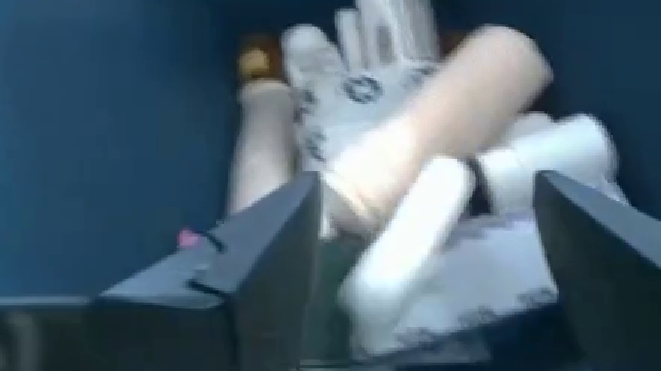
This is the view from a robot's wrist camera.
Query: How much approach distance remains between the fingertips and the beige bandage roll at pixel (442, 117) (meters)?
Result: Roughly 0.165 meters ahead of the tips.
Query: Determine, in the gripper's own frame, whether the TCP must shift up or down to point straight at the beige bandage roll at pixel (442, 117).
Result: The gripper should go down.
